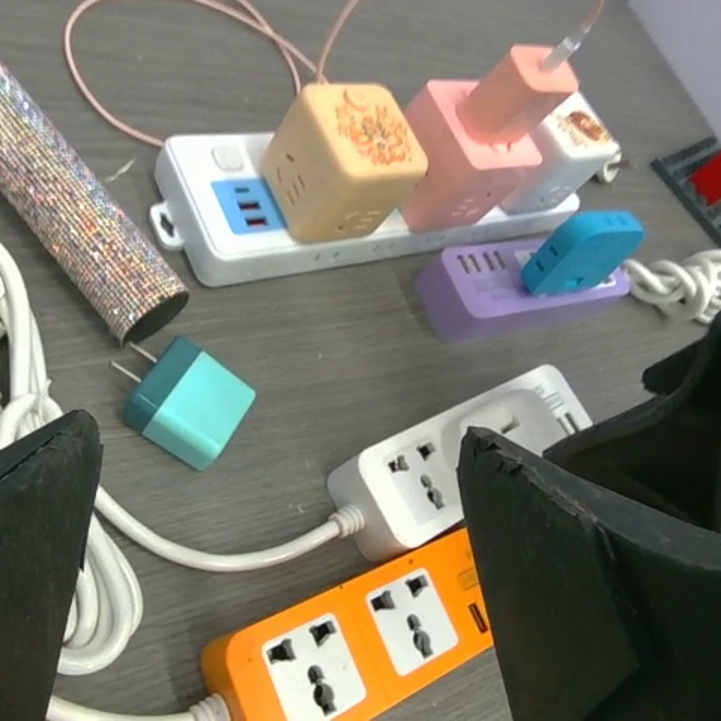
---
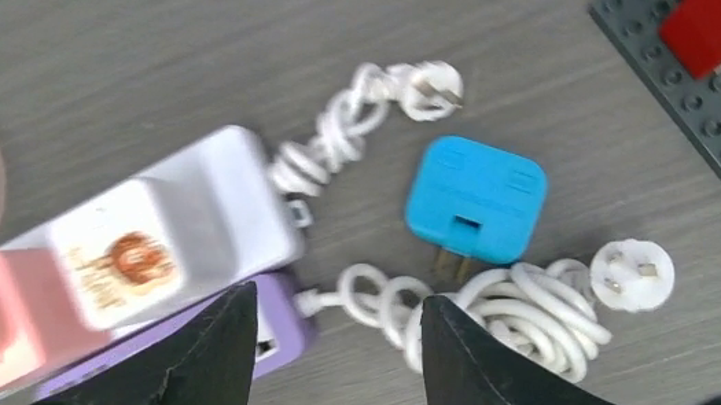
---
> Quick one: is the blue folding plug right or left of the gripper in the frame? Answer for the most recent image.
Right.
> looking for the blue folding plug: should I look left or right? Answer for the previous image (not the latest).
Left.
